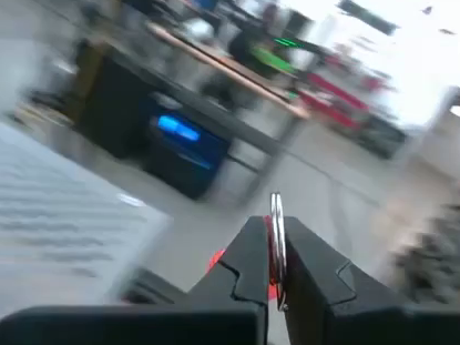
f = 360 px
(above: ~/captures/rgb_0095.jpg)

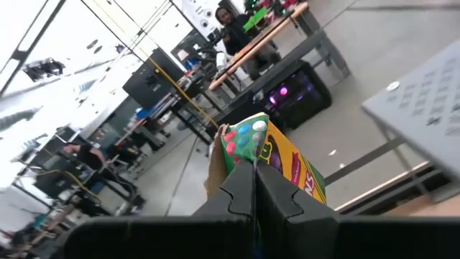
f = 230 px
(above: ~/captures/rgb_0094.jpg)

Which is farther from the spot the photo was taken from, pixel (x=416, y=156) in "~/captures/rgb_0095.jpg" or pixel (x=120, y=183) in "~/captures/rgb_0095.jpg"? pixel (x=416, y=156) in "~/captures/rgb_0095.jpg"
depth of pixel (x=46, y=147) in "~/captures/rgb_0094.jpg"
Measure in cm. 428 centimeters
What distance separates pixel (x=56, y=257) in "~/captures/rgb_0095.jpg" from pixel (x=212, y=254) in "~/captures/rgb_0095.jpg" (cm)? 188 centimeters
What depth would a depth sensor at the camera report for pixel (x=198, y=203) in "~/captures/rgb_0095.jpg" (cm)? 243 centimeters
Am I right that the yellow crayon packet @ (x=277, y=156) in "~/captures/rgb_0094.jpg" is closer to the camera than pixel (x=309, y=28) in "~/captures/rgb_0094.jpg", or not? yes
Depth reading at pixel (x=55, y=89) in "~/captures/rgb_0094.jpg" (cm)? 419 centimeters
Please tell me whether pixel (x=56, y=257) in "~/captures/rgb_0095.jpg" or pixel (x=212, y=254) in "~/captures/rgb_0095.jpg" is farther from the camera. pixel (x=212, y=254) in "~/captures/rgb_0095.jpg"
